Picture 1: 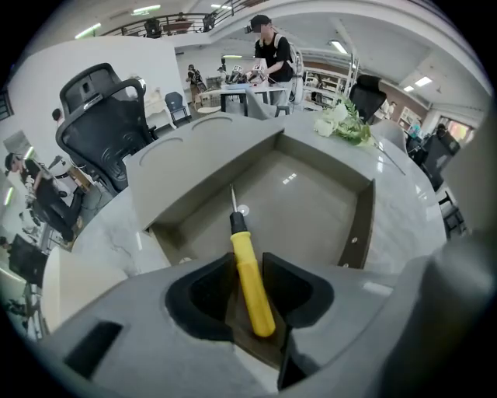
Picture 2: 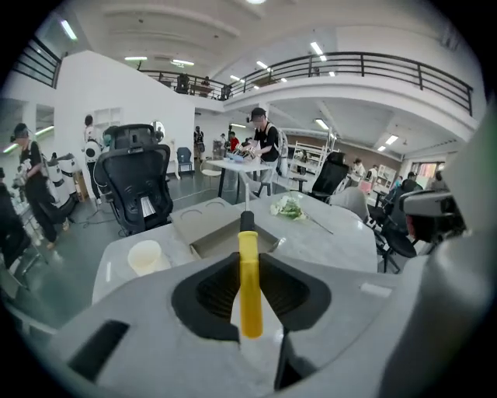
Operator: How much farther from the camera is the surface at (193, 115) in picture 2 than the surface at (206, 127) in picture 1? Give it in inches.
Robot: 104.5 in
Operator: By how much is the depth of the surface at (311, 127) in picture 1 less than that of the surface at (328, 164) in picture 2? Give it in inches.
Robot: 47.7 in
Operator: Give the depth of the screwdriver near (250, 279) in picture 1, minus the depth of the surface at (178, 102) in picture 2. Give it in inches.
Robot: -91.2 in
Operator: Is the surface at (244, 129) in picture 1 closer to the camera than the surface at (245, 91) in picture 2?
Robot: Yes
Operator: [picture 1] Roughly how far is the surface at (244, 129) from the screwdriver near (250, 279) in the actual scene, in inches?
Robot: 7.9 in
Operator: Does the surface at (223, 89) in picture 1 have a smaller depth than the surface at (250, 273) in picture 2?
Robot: No
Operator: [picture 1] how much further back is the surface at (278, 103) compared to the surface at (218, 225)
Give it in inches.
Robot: 41.1 in
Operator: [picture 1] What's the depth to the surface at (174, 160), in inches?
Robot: 5.4 in
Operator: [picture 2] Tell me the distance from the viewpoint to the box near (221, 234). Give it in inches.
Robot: 15.8 in
